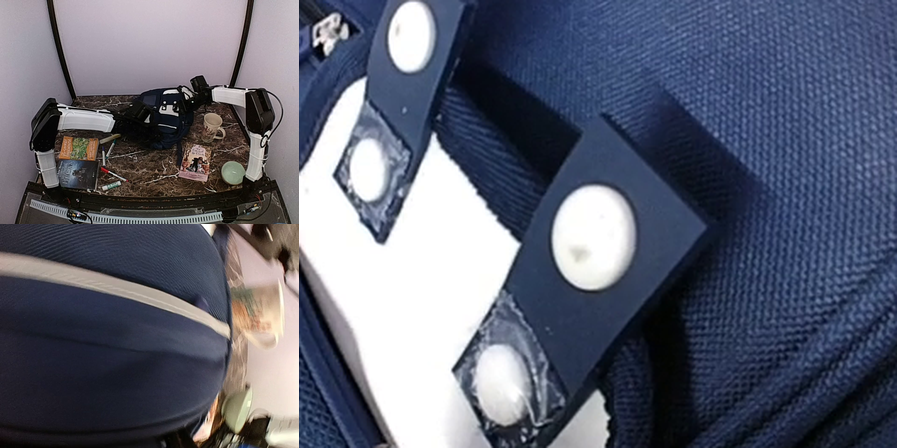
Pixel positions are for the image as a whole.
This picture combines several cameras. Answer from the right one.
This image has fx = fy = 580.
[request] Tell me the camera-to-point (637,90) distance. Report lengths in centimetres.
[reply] approx. 11.1 cm
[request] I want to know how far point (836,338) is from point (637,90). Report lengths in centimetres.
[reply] approx. 6.0 cm
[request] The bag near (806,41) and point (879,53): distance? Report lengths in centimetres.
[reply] approx. 1.3 cm
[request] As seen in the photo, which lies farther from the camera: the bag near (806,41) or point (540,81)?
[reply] point (540,81)
